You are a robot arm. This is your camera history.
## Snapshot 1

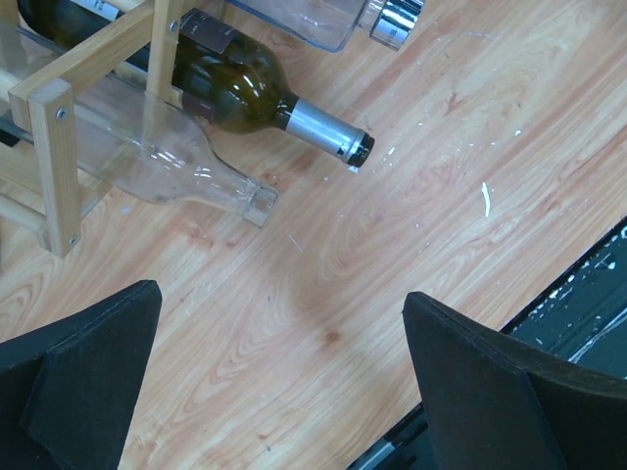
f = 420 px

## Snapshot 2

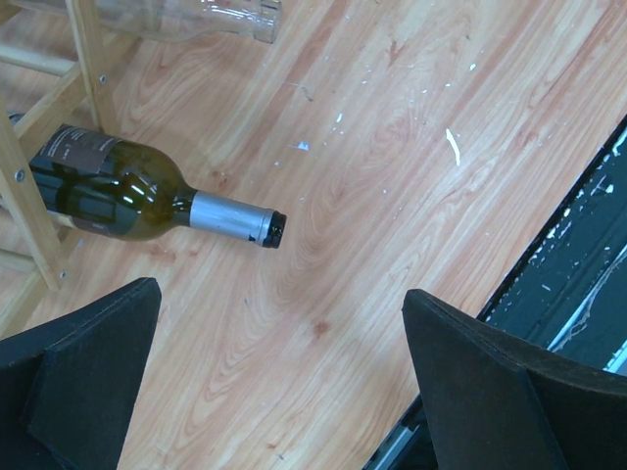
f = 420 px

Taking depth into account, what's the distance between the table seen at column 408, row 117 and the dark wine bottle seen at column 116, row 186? 25.7 centimeters
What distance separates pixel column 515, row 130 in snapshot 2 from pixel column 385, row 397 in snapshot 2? 27.7 centimeters
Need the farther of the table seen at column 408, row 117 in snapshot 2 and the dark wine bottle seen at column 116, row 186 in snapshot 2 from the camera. The table
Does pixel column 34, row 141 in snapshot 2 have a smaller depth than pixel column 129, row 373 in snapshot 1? No
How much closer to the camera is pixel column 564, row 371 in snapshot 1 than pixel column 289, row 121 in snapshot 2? 30.7 centimeters
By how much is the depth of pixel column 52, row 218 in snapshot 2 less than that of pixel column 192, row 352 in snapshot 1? 13.7 centimeters
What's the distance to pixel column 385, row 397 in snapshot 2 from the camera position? 41.6 centimeters
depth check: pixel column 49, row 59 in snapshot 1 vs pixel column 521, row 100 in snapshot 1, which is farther Pixel column 521, row 100 in snapshot 1
